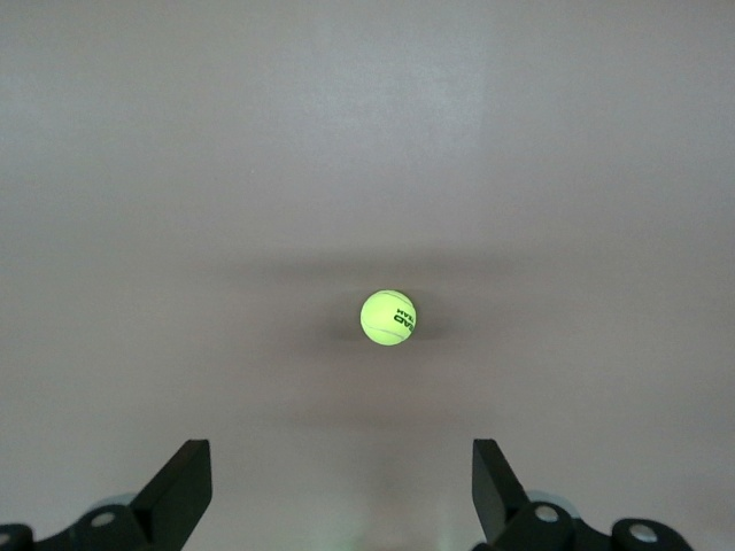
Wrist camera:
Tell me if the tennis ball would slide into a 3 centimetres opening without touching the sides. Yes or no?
no
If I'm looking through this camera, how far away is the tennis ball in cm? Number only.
47.5
